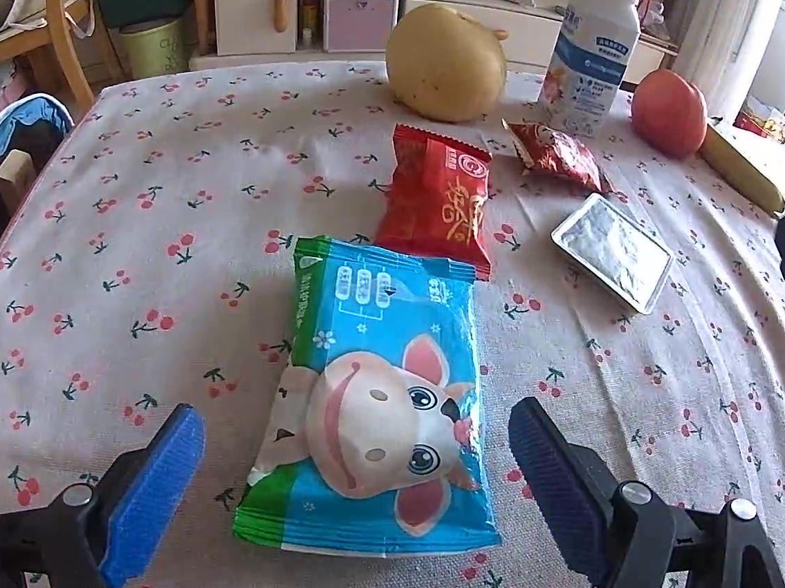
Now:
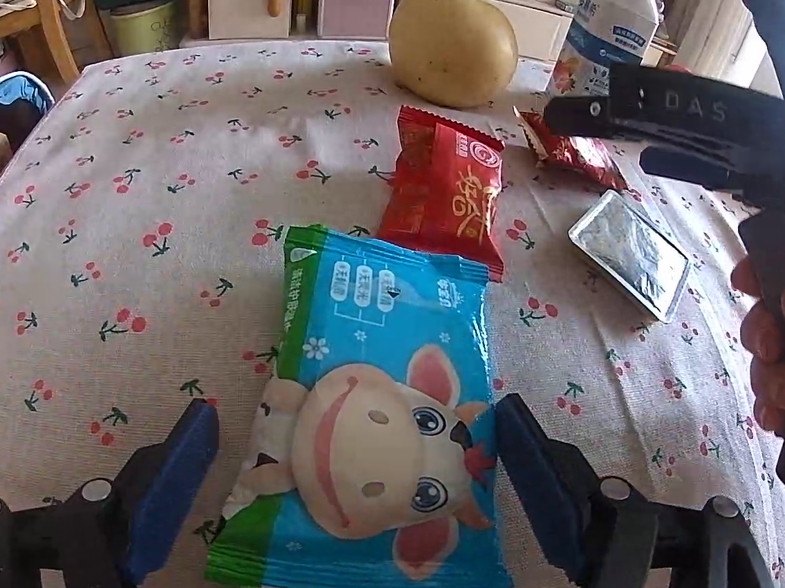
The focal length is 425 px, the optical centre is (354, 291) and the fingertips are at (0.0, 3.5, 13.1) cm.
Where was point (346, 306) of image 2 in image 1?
[349, 304]
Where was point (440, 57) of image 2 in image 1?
[432, 76]
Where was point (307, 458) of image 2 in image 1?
[318, 431]
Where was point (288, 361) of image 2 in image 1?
[300, 351]
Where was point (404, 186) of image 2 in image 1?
[399, 198]
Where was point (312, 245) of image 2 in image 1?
[318, 253]
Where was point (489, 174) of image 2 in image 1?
[476, 184]
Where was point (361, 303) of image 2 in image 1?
[362, 301]
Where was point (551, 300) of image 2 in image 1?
[534, 296]
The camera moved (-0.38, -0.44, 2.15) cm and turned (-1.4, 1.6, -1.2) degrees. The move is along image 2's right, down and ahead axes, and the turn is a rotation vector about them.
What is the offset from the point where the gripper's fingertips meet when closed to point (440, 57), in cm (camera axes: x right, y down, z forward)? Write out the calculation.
In image 1: (432, 76)
Lens distortion: too large to triangulate
Depth ≈ 20.9 cm
Right of the camera ≈ 4.8 cm
Down from the camera ≈ -13.1 cm
Offset = (right, down, depth) − fingertips = (4.8, -13.1, 20.9) − (0.0, 3.5, 13.1) = (4.8, -16.6, 7.8) cm
Is that point where the fingertips would close? no
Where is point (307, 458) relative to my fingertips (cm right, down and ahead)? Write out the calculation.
In image 1: (318, 431)
Lens distortion: too large to triangulate
Depth ≈ 9.8 cm
Right of the camera ≈ -1.2 cm
Down from the camera ≈ 4.1 cm
Offset = (right, down, depth) − fingertips = (-1.2, 4.1, 9.8) − (0.0, 3.5, 13.1) = (-1.2, 0.6, -3.3) cm
Is that point where the fingertips would close? maybe
